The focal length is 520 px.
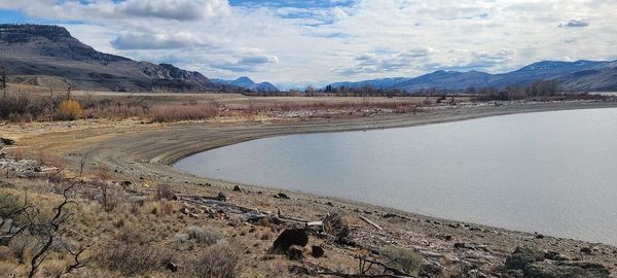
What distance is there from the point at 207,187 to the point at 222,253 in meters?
9.64

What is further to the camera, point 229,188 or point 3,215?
point 229,188

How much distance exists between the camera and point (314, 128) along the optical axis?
4591cm

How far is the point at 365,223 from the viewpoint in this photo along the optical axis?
1227 cm

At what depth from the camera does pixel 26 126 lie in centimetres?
3547

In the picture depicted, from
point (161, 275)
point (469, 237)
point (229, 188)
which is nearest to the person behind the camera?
point (161, 275)

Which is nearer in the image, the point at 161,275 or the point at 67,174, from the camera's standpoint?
the point at 161,275

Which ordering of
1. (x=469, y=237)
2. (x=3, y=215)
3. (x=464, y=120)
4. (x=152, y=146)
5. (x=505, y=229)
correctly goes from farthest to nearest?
(x=464, y=120)
(x=152, y=146)
(x=505, y=229)
(x=469, y=237)
(x=3, y=215)

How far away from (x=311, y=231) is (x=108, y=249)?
3.85 m

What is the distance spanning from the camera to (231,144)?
115ft

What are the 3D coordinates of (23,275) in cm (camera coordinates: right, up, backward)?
(-336, -160, -613)

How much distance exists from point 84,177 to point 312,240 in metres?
9.39

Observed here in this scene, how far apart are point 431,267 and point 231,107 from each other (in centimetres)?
6008

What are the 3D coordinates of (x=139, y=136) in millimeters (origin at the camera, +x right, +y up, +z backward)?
(-10918, 166, -33594)

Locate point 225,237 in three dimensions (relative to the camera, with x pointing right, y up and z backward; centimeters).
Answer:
(-146, -173, -916)

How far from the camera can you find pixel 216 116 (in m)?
50.4

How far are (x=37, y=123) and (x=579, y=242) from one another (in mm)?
36751

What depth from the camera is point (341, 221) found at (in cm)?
1041

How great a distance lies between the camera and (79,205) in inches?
392

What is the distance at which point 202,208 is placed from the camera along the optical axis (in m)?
11.7

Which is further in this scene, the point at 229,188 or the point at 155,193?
the point at 229,188

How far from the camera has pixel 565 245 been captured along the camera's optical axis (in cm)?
1178

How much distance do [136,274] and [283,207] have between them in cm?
716
